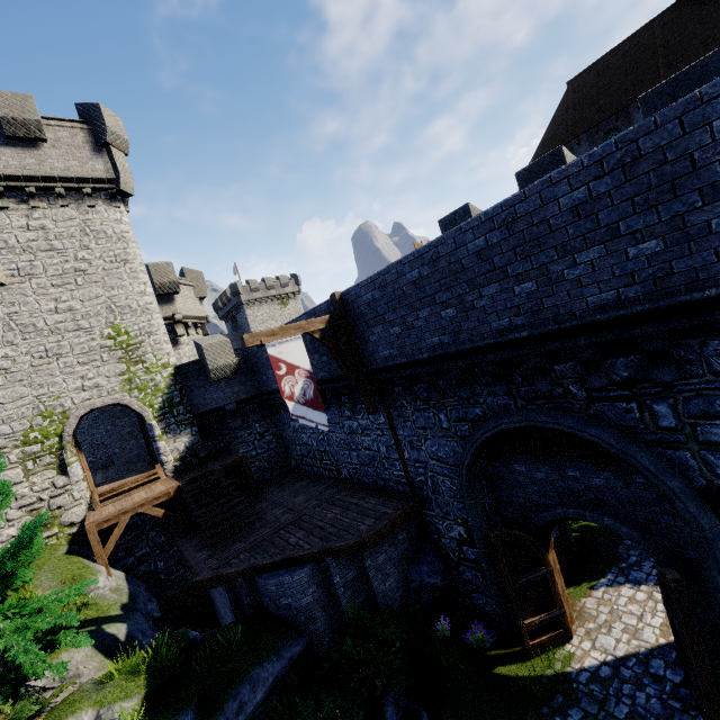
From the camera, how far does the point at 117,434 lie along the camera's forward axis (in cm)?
2244

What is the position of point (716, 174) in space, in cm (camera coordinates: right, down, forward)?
(455, -237, 460)

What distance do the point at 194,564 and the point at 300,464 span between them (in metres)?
7.22

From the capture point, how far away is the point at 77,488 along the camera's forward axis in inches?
584

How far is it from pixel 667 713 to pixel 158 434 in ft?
61.5

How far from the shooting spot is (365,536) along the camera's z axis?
1023 cm

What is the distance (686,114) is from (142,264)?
20.0 metres

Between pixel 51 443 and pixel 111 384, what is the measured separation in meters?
3.14

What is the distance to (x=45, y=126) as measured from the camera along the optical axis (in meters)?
16.0

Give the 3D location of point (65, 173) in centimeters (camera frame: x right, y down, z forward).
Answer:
(-1316, -833, 1611)

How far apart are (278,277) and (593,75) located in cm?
4328

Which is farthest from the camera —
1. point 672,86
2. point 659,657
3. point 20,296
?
point 20,296

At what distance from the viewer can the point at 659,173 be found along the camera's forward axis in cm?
500

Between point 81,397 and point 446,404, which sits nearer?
point 446,404

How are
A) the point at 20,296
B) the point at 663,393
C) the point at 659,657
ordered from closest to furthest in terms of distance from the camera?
the point at 663,393 → the point at 659,657 → the point at 20,296

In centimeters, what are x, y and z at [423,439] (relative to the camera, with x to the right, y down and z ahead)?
(192, 240, 1088)

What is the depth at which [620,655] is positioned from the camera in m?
8.90

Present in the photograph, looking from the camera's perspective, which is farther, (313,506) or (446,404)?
(313,506)

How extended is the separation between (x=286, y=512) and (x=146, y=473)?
7.39 m

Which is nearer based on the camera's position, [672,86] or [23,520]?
[672,86]

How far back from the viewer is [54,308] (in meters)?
15.5

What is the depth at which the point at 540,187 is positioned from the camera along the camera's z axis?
6.19 metres

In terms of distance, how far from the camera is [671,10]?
2519 cm
